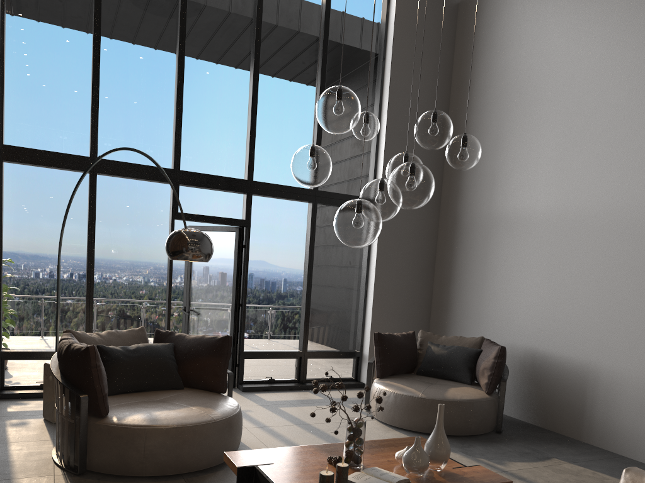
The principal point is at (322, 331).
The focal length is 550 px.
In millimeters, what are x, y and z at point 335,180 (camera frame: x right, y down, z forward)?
(166, -1948, 7103)

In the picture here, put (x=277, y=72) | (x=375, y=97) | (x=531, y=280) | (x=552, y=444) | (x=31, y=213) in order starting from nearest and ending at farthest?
(x=552, y=444), (x=31, y=213), (x=531, y=280), (x=277, y=72), (x=375, y=97)

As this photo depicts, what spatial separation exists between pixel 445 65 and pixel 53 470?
21.9ft

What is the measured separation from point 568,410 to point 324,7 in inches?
215

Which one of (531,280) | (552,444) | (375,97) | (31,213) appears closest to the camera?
(552,444)

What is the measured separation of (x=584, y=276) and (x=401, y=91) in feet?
11.1

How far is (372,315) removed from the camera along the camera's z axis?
23.9 feet

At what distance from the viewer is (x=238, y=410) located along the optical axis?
433 cm

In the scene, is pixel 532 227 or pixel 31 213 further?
pixel 532 227

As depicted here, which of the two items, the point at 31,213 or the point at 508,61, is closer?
the point at 31,213

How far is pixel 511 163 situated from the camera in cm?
639

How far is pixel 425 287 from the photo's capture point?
759 cm

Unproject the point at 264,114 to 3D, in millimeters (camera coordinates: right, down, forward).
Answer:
(-690, -2593, 6596)

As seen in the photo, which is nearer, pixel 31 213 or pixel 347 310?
pixel 31 213

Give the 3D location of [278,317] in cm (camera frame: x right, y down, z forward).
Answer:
(-56, -17, 699)

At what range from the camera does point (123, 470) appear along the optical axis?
146 inches

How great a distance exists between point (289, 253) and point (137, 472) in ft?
12.7

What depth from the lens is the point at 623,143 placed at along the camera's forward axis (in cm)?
513

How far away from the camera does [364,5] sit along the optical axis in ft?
22.9

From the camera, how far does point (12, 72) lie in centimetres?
544

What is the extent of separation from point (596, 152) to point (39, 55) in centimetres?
561

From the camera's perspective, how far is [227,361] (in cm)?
476

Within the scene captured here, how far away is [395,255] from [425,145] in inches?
165
